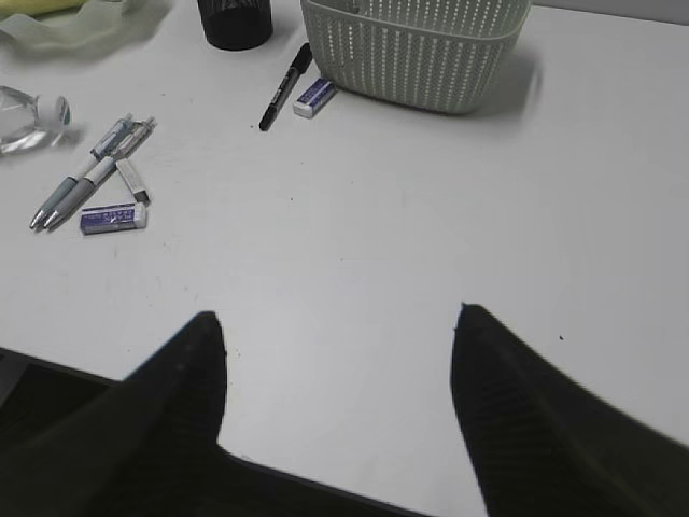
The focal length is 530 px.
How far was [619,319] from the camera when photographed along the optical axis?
0.377 meters

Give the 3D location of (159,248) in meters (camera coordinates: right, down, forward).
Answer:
(-0.148, 0.008, 0.420)

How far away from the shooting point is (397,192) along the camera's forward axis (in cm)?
45.4

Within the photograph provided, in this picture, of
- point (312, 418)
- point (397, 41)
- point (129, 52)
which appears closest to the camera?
point (312, 418)

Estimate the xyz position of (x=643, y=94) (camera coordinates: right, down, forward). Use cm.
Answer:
(29.5, -14.3, 53.0)

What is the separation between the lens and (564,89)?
53.5 cm

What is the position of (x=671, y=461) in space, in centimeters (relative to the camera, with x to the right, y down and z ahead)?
(4.0, 2.8, 6.5)

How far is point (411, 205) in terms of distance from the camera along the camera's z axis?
17.49 inches

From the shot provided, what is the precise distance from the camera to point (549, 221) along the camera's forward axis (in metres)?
0.432

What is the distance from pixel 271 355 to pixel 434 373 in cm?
11.1

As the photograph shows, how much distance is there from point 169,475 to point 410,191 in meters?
0.387

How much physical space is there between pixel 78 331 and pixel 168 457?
13.21 inches

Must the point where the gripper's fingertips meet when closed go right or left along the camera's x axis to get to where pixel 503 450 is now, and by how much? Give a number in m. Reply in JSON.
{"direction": "right", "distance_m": 0.028}

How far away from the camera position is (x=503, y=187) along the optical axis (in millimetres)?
455

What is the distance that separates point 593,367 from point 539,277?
7.4 centimetres

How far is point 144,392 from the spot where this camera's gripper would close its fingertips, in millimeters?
49

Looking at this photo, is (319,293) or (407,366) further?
(319,293)

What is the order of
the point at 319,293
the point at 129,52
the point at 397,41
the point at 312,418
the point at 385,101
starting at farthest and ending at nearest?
the point at 129,52, the point at 385,101, the point at 397,41, the point at 319,293, the point at 312,418

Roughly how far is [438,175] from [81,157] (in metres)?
0.323

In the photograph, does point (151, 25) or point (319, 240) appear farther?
point (151, 25)

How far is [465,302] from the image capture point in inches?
15.20

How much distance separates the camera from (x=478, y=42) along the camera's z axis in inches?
17.20

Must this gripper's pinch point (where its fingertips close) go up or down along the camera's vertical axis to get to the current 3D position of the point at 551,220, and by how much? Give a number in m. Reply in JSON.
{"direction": "up", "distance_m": 0.040}

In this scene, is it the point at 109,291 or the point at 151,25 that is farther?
the point at 151,25

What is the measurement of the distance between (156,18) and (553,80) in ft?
1.483

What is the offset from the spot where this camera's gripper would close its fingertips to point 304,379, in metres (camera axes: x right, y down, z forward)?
(-0.027, 0.069, 0.231)

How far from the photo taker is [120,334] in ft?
1.228
